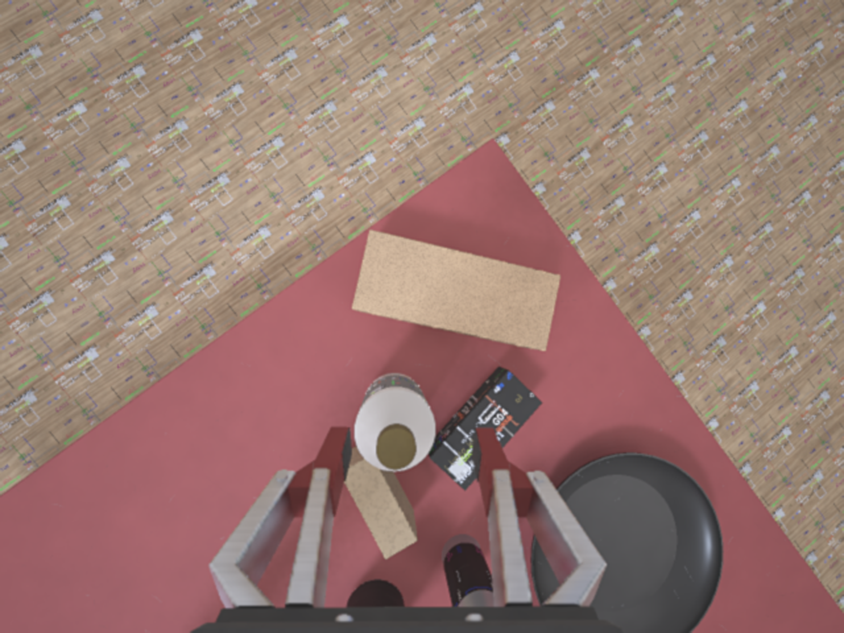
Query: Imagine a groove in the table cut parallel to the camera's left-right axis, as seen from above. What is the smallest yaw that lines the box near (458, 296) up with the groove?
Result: ~12 degrees
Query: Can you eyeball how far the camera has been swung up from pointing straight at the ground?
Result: ~6 degrees
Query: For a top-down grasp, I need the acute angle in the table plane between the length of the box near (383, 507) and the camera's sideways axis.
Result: ~62 degrees
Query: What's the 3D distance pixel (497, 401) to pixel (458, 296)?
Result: ~4.9 inches
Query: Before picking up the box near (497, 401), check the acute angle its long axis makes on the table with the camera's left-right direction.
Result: ~46 degrees
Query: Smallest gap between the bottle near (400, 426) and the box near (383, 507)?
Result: ~0.3 inches
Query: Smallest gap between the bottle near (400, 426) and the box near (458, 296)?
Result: ~2.4 inches
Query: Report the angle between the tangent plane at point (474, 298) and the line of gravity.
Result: ~90 degrees
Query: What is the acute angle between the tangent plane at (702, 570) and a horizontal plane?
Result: ~37 degrees
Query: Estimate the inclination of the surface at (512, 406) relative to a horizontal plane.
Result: ~0 degrees
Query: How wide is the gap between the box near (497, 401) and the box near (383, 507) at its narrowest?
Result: ~1.8 inches
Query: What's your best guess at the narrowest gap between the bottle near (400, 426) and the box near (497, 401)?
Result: ~1.1 inches
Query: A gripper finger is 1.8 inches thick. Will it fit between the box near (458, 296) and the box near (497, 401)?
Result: no
